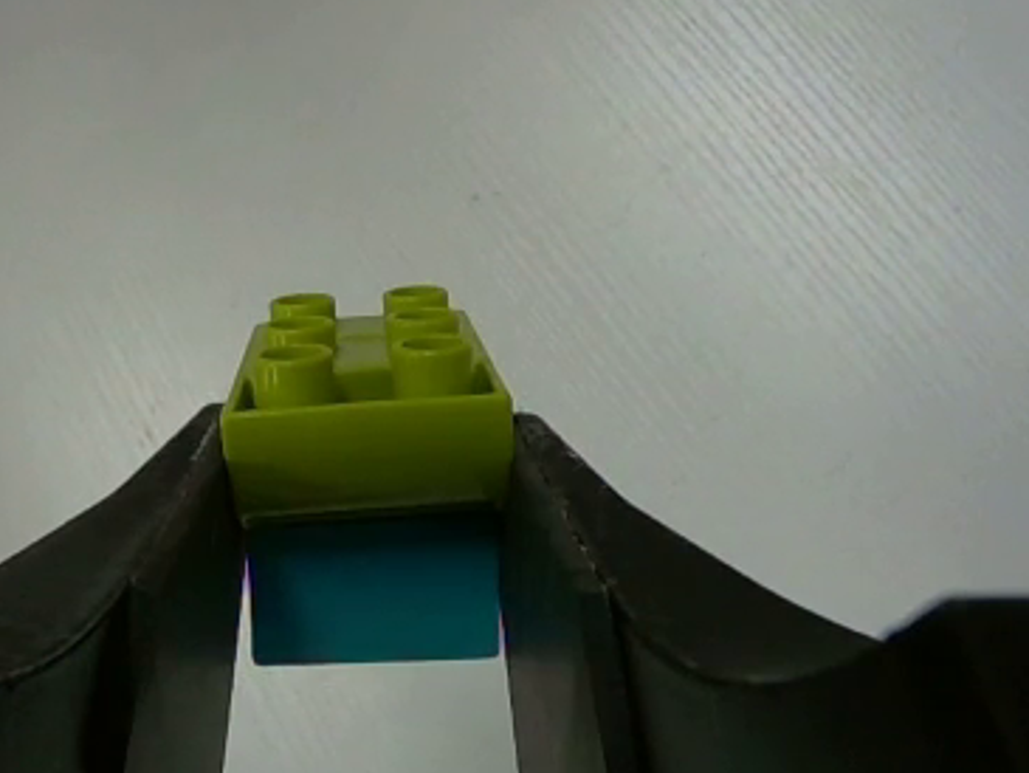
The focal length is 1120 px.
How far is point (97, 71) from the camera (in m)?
0.434
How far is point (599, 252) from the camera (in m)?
0.348
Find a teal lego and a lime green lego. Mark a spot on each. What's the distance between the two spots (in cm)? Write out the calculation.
Teal lego: at (376, 593), depth ≈ 13.0 cm
Lime green lego: at (367, 410), depth ≈ 11.9 cm
Gap across the image ≈ 2.3 cm
Depth gap = 13.0 − 11.9 = 1.1 cm
Distance = √(gap across the image² + depth gap²) = √(2.3² + 1.1²) = 2.5 cm
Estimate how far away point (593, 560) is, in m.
0.091
